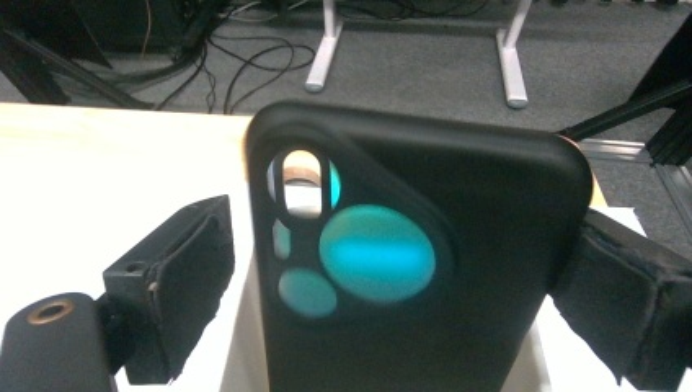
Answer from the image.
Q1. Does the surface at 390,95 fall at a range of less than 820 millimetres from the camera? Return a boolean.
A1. False

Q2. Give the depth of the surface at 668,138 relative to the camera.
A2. About 1137 millimetres

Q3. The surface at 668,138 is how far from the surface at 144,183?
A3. About 1486 millimetres

